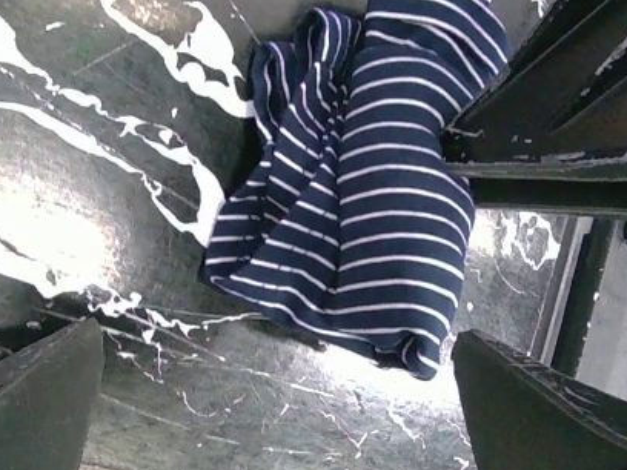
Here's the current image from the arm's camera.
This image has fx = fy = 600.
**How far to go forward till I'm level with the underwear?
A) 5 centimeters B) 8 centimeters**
A)

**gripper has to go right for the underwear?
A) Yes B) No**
A)

